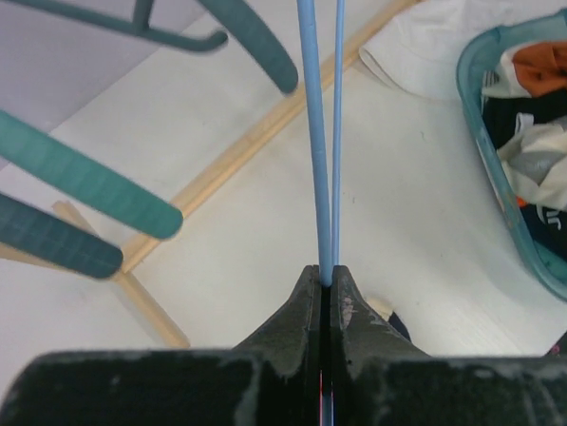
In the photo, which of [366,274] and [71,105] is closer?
[366,274]

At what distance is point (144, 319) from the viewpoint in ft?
1.815

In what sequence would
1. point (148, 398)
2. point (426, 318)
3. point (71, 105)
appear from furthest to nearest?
point (71, 105)
point (426, 318)
point (148, 398)

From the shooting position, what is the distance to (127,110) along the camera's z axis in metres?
0.647

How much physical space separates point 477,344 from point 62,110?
0.663 m

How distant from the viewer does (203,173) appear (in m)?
0.550

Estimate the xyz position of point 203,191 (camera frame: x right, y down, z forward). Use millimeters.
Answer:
(-106, -29, 575)

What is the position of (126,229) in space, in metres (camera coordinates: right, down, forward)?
(-0.213, 0.023, 0.593)

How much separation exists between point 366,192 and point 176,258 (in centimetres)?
27.1

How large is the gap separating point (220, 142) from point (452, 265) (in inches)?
14.42

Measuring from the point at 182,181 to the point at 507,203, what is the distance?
1.405 ft

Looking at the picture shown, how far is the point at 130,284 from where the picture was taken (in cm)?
55.3

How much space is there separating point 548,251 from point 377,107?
303 millimetres

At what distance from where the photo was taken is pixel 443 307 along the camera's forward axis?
500 millimetres

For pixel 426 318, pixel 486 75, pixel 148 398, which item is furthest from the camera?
pixel 486 75

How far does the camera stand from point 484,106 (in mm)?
531

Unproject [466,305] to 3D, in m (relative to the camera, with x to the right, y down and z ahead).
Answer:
(0.233, 0.118, 0.496)

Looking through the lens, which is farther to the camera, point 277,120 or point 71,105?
point 71,105

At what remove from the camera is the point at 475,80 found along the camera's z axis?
0.526 m

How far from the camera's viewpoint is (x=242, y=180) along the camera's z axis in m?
0.589

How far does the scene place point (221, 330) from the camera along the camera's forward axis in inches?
21.04

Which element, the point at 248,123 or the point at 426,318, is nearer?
the point at 426,318

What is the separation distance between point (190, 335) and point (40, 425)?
53.4cm
